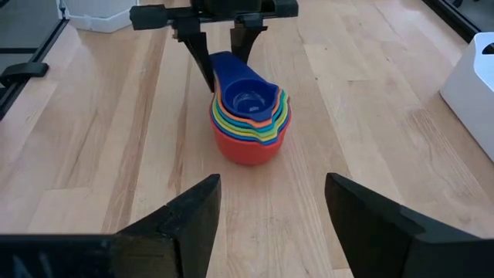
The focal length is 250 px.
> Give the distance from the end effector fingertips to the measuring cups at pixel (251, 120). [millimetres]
Distance from the fingertips to the measuring cups at pixel (251, 120): 135 millimetres.
